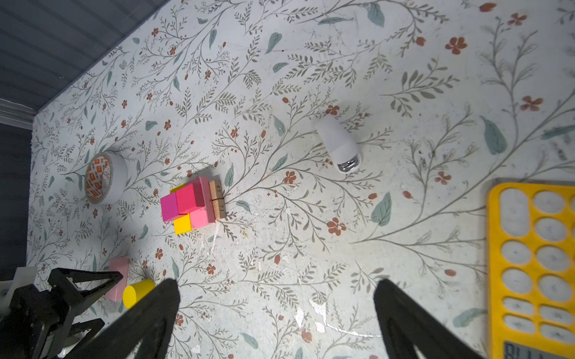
* **the spot at (325, 326) compared to the spot at (83, 141), nearer:** The spot at (325, 326).
* **camera range to the spot at (427, 181):** 19 centimetres.
* **measured depth of the spot at (345, 187):** 22 centimetres.
